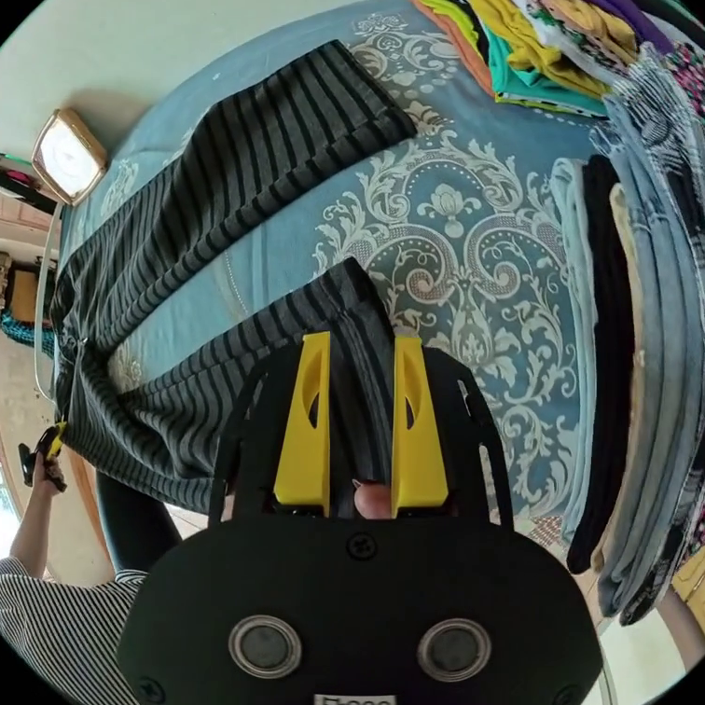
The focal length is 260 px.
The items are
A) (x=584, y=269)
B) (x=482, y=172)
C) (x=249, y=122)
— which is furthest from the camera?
(x=249, y=122)

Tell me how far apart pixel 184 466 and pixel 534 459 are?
0.414m

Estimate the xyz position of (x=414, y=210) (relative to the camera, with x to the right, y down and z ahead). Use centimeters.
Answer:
(6.0, -13.9, 23.0)

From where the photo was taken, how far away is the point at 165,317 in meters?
0.342

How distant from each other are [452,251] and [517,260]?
6.1 cm

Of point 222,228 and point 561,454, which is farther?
point 222,228

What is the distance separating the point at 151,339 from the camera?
0.355 m

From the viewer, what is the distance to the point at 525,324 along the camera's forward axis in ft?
0.666

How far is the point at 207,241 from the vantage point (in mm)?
287

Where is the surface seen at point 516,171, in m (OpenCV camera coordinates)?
(0.166, -0.184, 0.197)

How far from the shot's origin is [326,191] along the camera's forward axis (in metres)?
0.258

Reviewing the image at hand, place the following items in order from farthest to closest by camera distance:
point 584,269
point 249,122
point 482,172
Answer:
point 249,122 → point 482,172 → point 584,269

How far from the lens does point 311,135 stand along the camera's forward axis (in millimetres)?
256

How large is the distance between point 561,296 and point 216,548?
11.09 inches

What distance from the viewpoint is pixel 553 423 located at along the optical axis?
0.192m

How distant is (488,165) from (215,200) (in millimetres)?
343

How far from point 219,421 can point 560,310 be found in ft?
1.224

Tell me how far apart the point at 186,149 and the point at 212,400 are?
366 mm

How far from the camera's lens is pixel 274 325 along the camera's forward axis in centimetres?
25.7

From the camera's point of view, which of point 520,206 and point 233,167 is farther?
point 233,167

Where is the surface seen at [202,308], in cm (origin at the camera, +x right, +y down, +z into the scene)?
(-19.9, -5.8, 31.4)

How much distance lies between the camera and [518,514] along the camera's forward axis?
0.656ft

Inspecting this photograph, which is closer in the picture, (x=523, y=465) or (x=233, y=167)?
(x=523, y=465)
